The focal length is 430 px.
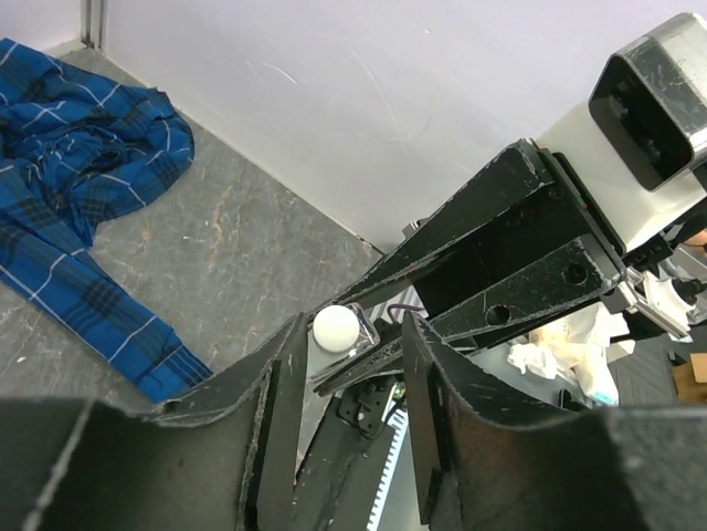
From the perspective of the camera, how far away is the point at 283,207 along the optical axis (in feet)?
2.676

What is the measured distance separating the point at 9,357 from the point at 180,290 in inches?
8.23

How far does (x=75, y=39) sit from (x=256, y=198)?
458 mm

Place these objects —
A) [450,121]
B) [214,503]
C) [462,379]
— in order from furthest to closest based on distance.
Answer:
[450,121]
[462,379]
[214,503]

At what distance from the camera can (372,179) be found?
83.4 centimetres

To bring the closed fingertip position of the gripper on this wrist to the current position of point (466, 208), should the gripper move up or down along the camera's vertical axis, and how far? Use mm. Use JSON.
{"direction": "up", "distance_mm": 43}

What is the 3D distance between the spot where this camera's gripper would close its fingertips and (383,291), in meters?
0.045

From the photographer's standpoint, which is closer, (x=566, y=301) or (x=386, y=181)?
(x=566, y=301)

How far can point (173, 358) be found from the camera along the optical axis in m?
0.521

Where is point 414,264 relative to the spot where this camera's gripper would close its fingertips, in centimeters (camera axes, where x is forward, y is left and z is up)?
(3.5, -2.5, 1.9)

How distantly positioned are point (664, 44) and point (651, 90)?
0.045 feet

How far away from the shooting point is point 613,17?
0.554 meters

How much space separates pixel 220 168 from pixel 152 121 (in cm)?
13.3

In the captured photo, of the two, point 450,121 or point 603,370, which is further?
point 603,370

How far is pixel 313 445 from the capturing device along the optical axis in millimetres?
599

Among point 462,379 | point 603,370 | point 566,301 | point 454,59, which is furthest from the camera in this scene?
point 603,370

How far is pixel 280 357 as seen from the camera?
0.102 m

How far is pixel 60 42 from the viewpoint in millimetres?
779

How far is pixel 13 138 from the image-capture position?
1.856ft

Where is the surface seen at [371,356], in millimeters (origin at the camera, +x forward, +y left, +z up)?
(178, -5, -37)

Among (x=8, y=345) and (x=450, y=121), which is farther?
(x=450, y=121)

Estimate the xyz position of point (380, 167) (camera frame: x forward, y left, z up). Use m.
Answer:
(0.813, -0.039, 0.186)

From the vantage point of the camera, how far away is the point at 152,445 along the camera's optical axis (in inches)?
1.77

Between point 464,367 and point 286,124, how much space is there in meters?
0.796

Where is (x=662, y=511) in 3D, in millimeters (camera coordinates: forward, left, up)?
(30, -21, -17)

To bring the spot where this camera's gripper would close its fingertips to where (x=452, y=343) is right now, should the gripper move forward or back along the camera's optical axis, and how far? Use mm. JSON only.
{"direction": "forward", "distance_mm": 34}

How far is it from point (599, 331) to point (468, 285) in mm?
792
